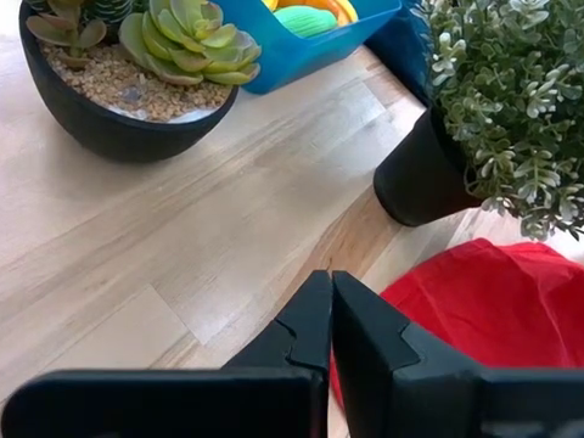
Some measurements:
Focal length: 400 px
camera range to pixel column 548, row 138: 0.201 meters.
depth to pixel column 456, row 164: 0.256 meters.
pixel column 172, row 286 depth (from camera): 0.208 meters.
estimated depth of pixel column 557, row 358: 0.326 meters.
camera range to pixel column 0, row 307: 0.167 meters.
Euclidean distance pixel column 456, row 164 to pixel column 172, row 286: 0.191 meters.
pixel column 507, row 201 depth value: 0.209 meters.
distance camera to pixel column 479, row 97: 0.208 meters.
